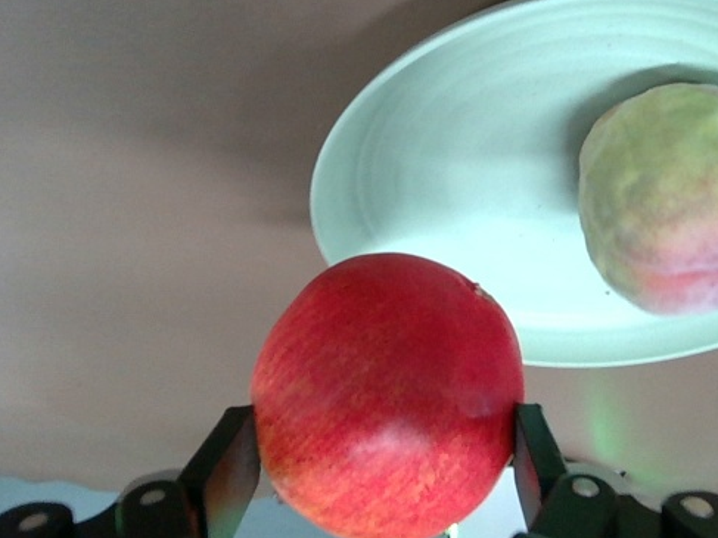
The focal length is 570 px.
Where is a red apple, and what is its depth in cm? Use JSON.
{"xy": [387, 381], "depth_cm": 13.6}
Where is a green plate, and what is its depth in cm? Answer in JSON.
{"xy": [445, 164], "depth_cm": 23.0}
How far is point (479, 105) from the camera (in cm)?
20.6
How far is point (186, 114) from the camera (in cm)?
23.5
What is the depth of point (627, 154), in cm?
17.7
